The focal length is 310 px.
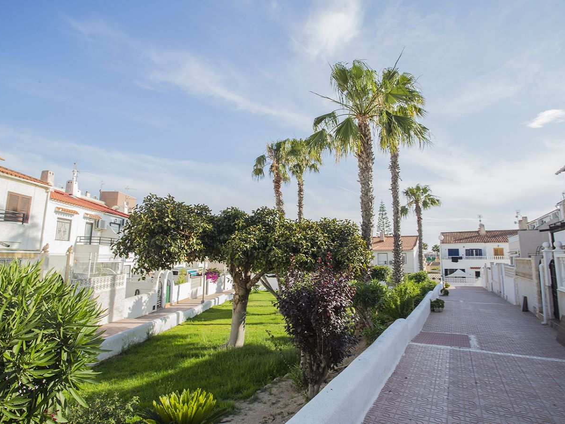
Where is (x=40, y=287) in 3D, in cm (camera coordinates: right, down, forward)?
(-335, 104, 429)

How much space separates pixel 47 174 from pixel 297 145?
1822cm

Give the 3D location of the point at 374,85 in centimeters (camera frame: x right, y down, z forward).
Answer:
(367, -502, 1261)

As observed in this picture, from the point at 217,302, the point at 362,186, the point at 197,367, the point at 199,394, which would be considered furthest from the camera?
the point at 217,302

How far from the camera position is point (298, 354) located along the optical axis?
8.34 meters

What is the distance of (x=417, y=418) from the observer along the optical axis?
3.98m

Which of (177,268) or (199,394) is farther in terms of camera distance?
(177,268)

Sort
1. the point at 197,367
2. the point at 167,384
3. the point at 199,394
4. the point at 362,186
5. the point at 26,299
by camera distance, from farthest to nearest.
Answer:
1. the point at 362,186
2. the point at 197,367
3. the point at 167,384
4. the point at 199,394
5. the point at 26,299

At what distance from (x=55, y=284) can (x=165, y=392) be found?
335 centimetres

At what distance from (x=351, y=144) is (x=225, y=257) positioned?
6552mm

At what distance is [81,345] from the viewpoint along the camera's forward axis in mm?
4132

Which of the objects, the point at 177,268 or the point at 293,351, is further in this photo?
the point at 177,268

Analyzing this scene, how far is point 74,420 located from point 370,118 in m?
12.6

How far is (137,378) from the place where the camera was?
7.41 metres

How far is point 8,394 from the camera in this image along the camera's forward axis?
11.2ft

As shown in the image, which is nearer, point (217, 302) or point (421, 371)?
point (421, 371)

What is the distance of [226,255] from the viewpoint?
9146 mm

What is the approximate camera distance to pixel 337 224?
10227 mm

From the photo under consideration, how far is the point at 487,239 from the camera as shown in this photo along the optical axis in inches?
1883

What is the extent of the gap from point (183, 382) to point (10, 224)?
719 inches

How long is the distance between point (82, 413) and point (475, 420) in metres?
5.27

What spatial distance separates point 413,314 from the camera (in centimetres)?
891

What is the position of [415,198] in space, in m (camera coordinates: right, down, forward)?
(16.25, -1.70, 38.87)
